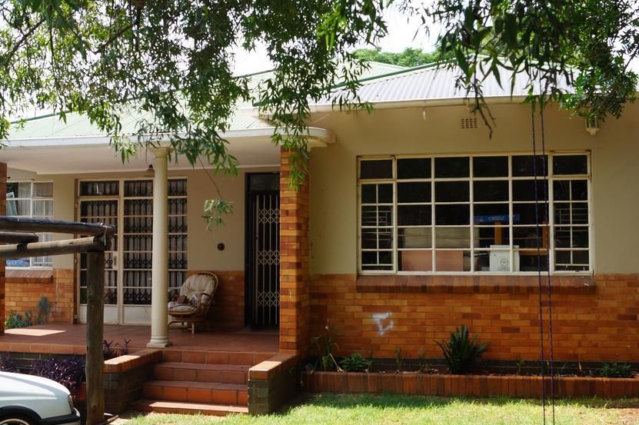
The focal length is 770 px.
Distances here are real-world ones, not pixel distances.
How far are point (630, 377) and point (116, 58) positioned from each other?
287 inches

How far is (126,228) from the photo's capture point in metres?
14.0

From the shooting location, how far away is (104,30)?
810 centimetres

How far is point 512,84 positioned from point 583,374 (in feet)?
21.4

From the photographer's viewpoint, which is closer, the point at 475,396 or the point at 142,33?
the point at 142,33

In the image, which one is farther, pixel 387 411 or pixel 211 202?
pixel 387 411

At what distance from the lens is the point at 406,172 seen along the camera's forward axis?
11.0 metres

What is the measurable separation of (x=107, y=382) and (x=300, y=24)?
17.0 ft

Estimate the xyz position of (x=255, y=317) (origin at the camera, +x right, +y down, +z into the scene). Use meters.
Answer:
(-1.09, 1.80, 13.16)

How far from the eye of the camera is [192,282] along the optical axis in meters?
13.3

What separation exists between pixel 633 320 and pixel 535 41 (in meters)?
6.76

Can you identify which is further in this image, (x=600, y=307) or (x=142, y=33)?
(x=600, y=307)

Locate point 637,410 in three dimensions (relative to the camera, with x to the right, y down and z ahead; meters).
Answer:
(3.74, 2.32, 9.06)

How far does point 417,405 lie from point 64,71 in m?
5.62

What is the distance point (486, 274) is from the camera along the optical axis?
10.6m

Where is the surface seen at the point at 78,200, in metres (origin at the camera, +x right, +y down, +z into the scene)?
(-4.48, -0.23, 14.23)

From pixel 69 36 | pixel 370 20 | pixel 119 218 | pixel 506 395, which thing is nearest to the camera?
pixel 370 20

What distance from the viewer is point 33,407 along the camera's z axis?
8380mm

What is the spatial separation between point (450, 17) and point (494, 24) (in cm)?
86

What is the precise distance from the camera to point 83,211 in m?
14.3

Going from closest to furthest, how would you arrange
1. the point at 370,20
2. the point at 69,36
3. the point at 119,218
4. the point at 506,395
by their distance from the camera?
1. the point at 370,20
2. the point at 69,36
3. the point at 506,395
4. the point at 119,218

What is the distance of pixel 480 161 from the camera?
10.7 meters

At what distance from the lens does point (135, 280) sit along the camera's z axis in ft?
45.7
